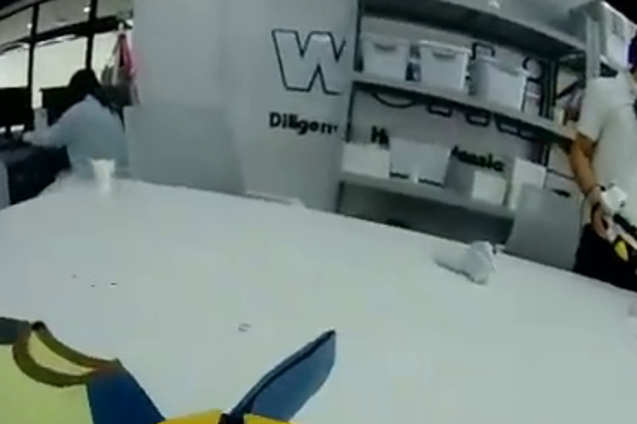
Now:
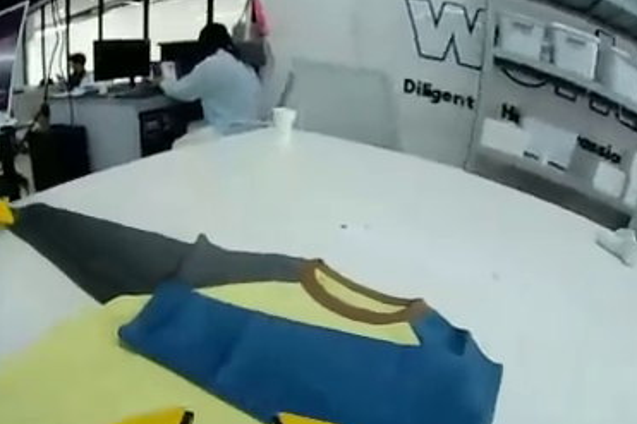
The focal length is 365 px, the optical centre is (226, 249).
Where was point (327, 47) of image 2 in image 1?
[192, 87]
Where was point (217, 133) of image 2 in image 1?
[78, 181]
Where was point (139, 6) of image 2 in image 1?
[27, 50]
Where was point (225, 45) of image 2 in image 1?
[94, 90]
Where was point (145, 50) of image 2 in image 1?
[26, 97]
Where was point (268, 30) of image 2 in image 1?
[135, 73]
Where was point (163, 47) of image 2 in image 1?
[45, 92]
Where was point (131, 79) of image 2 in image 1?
[7, 129]
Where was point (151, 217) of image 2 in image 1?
out of view
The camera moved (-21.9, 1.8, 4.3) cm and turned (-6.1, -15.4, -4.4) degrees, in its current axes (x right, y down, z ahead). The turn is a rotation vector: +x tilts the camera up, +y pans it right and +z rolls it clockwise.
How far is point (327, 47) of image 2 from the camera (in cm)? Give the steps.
Match in image 1: (192, 87)
Lens distortion: too large to triangulate
Depth ~ 223.1 cm
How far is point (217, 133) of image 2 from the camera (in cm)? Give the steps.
Match in image 1: (78, 181)
Lens distortion: too large to triangulate
Depth ~ 205.0 cm
